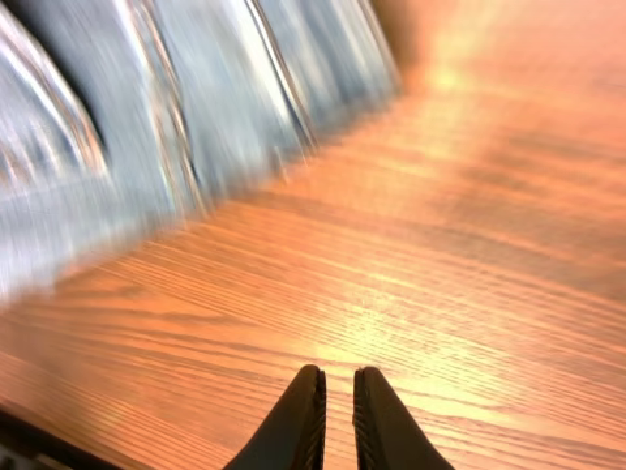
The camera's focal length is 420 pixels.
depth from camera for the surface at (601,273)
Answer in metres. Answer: Its depth is about 0.181 metres.
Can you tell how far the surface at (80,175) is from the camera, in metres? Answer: Approximately 0.294 metres.
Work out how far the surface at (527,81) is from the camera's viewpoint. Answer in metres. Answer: The surface at (527,81) sits about 0.170 metres away.
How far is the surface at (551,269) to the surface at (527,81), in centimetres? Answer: Around 8.5 centimetres.
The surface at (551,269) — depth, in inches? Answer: Estimated at 7.5 inches.
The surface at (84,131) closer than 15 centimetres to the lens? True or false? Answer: False.
